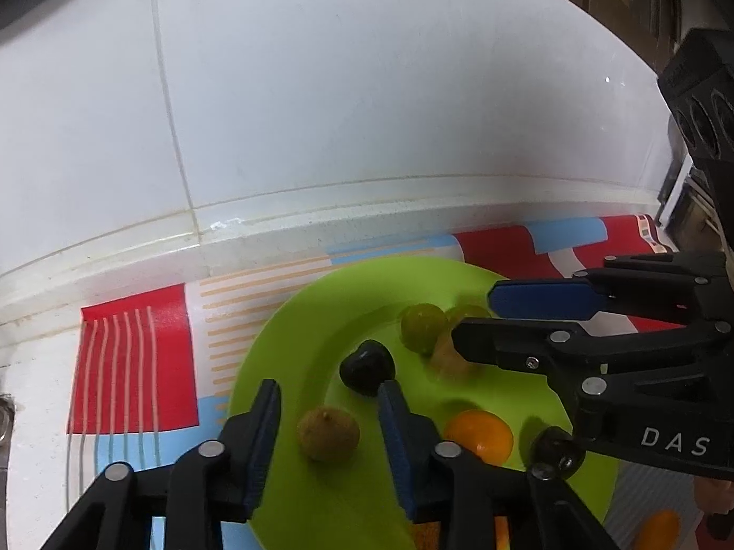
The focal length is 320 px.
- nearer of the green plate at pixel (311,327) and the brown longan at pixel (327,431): the brown longan
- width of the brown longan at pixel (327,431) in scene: 3 cm
